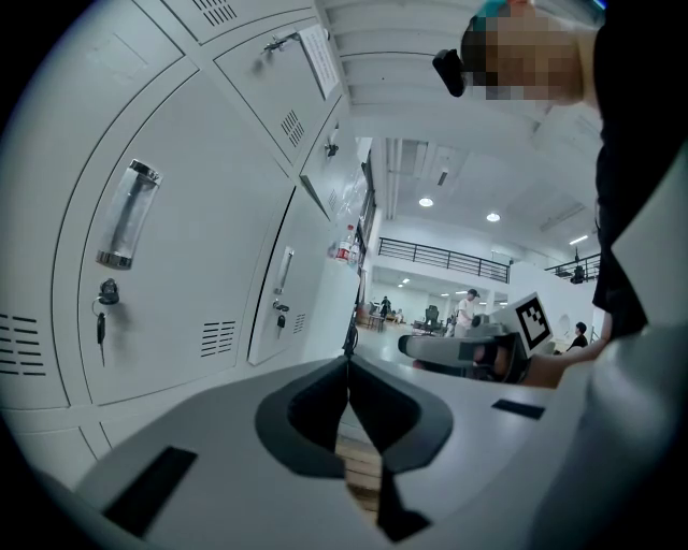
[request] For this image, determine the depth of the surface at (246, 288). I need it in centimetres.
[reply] Along the camera's viewing axis, the surface at (246, 288) is 27.9 cm out.
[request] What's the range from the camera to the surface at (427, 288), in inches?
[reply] The surface at (427, 288) appears at a camera distance of 192.4 in.
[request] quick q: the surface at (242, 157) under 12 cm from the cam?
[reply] No
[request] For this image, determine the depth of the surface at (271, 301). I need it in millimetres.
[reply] The depth of the surface at (271, 301) is 347 mm.
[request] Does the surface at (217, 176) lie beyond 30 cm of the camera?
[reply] No
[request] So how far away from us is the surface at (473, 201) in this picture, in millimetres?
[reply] The camera is separated from the surface at (473, 201) by 4017 mm.
